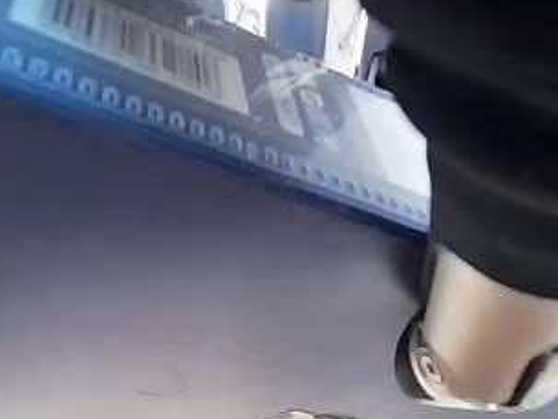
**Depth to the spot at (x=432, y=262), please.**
3.5 inches

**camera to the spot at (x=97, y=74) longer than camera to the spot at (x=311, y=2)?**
no

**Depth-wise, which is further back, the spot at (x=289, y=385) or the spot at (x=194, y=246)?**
the spot at (x=289, y=385)

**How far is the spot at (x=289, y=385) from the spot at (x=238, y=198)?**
2.5 inches

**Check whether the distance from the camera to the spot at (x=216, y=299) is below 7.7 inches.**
yes

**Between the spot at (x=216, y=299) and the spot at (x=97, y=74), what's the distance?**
1.8 inches

